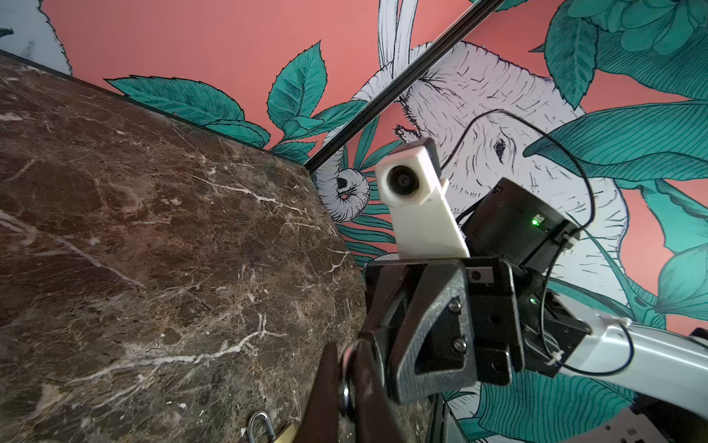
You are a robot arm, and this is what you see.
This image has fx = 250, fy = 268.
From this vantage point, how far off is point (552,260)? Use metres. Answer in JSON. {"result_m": 0.204}
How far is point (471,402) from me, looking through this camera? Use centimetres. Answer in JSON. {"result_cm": 66.3}
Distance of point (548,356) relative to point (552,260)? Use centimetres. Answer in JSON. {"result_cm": 8.0}
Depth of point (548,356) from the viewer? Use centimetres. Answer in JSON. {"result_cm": 21.4}
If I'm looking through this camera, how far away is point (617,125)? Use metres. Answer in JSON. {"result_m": 0.550}
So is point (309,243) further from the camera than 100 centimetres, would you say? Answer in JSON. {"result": false}
